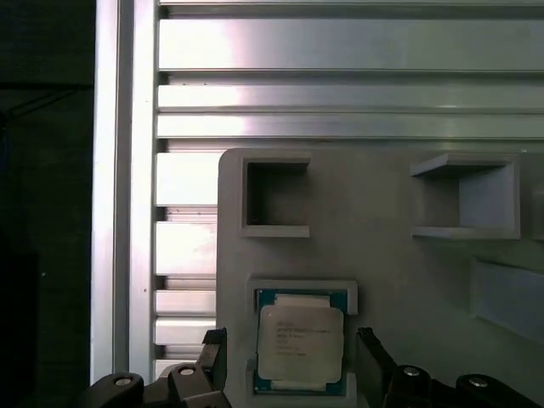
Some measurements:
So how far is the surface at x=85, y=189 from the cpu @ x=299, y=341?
1057 millimetres
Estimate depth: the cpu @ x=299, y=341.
171 millimetres
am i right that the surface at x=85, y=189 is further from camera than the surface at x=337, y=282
Yes
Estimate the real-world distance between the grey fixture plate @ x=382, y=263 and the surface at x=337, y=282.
31 millimetres
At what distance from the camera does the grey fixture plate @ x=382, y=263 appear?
187 millimetres
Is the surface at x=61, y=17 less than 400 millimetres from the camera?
No
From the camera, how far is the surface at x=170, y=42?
199 millimetres
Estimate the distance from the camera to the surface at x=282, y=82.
198 millimetres
